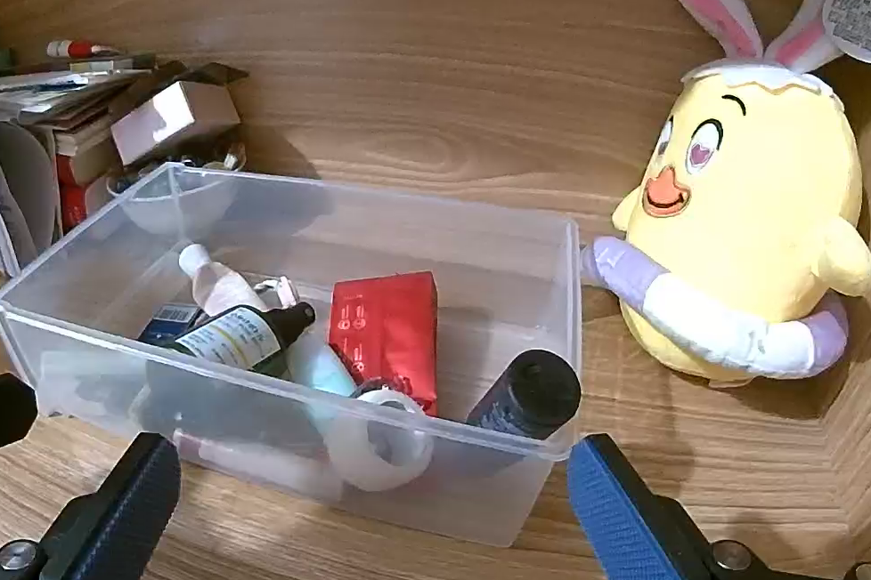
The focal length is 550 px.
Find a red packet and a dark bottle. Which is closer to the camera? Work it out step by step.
Red packet: at (382, 319), depth ~ 28.5 cm
Dark bottle: at (536, 396), depth ~ 16.0 cm
Comparison: 16.0 < 28.5
Answer: dark bottle
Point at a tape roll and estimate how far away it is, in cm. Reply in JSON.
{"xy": [378, 455], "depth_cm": 18.8}
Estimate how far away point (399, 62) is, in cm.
36.4
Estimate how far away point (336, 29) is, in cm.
36.2
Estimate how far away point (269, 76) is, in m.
0.397
